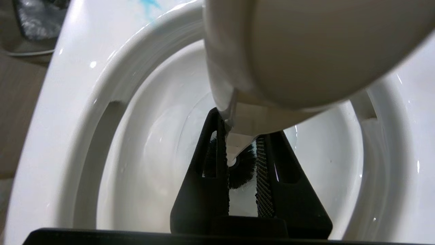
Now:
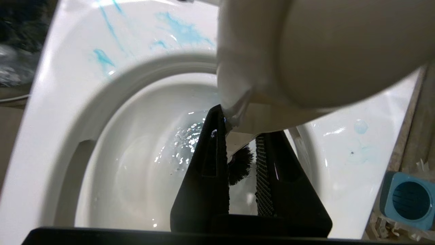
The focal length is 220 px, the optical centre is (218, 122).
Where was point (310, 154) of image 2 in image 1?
[391, 141]
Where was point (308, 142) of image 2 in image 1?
[392, 126]
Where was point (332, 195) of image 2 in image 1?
[419, 195]
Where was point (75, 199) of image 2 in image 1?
[100, 167]
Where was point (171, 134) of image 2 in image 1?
[206, 107]
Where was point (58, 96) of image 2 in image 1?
[91, 42]
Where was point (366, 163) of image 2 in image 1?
out of view
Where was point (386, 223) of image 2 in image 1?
hidden
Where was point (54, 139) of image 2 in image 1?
[83, 94]
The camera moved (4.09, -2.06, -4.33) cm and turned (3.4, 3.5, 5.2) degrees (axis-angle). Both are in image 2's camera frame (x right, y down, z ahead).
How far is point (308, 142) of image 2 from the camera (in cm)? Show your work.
In image 1: (392, 126)
Lens distortion: small
Corrected for the turn = (392, 126) rotated by (-3.4, -3.5, -5.2) degrees = (372, 124)
Shift in x = 372 - 308 = 64 px
Pixels from centre = 372 - 218 = 154 px
Depth = (focal length · move right - pixels from centre · move ahead) / shift = (220 · 4.09 - 154 · (-4.33)) / 64 = (899.8 - (-666.82)) / 64 = 1566.62 / 64 = 24.5 cm
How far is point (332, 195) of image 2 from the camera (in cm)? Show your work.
In image 1: (419, 195)
Lens distortion: too large to triangulate
Depth by eye ≈ 22.7 cm
